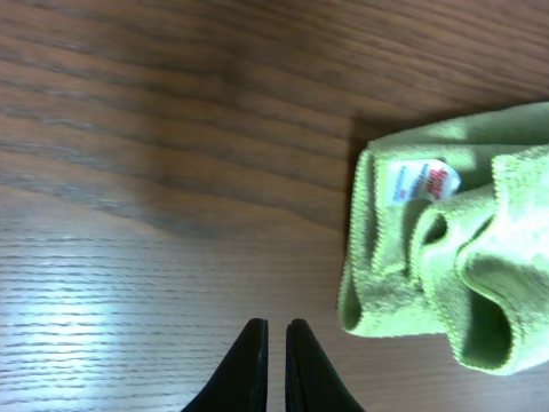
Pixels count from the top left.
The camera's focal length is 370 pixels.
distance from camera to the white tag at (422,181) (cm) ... 16.3
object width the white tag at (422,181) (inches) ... 0.7
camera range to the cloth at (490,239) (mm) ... 171
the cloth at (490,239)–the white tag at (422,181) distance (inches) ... 1.8
